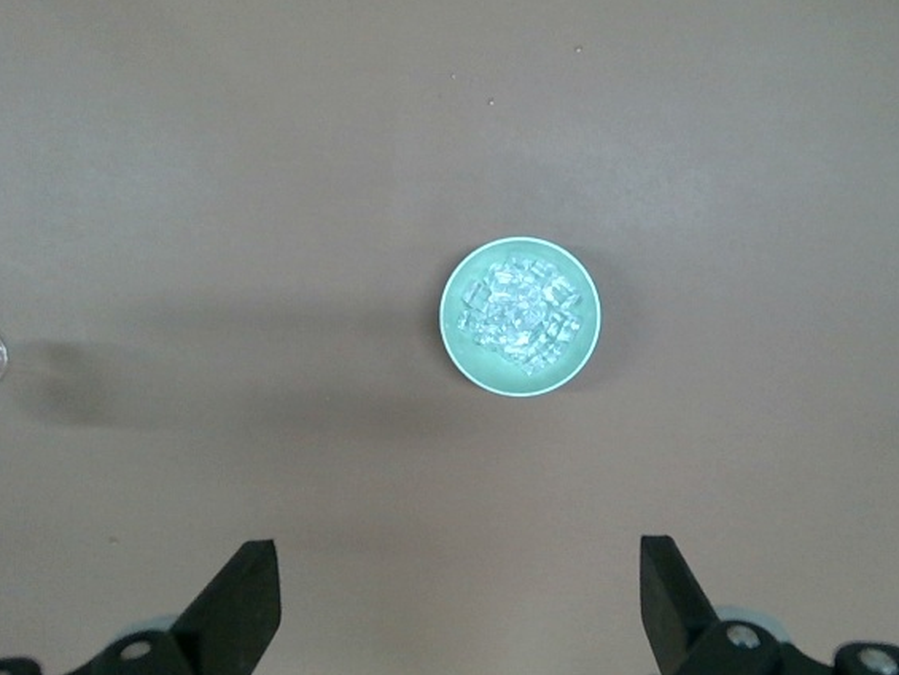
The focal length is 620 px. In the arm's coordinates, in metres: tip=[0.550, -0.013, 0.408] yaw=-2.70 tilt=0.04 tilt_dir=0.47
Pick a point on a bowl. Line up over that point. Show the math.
Bowl: pixel (481, 365)
Spot straight below the gripper: (500, 339)
Offset right in the picture ≈ -0.017 m
Offset up in the picture ≈ -0.022 m
Picture right, in the arm's axes = (cos(yaw), sin(yaw)) = (cos(-2.70), sin(-2.70)) = (-0.904, -0.427)
Picture up, in the arm's axes = (-sin(yaw), cos(yaw)) = (0.427, -0.904)
Move = offset right · picture right + offset up · picture up = -0.017 · (-0.904, -0.427) + (-0.022) · (0.427, -0.904) = (0.006, 0.027) m
New position = tip + move = (0.550, -0.013) + (0.006, 0.027) = (0.556, 0.014) m
Length of the move = √(0.006² + 0.027²) = 0.028 m
Lined up before the move (within 0.02 m)? 0.028 ≥ 0.02, so no
